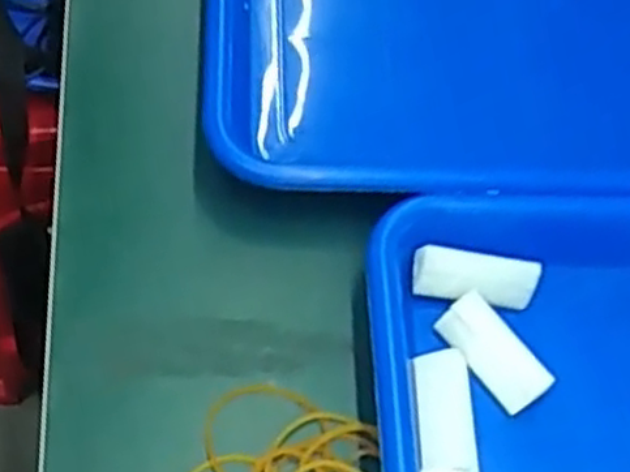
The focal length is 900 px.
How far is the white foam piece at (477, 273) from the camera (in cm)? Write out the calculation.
Endpoints: (411, 268), (538, 286)
Actual size ≈ 4.9 cm
Apparent size = √((538 − 411)² + (286 − 268)²) = 128 px
Distance = focal length × actual size ÷ apparent size = 900 × 4.9 ÷ 128 = 34.5 cm
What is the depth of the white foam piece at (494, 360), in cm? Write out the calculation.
Endpoints: (451, 304), (536, 401)
Actual size ≈ 4.9 cm
Apparent size = √((536 − 451)² + (401 − 304)²) = 129 px
Distance = focal length × actual size ÷ apparent size = 900 × 4.9 ÷ 129 = 34.2 cm
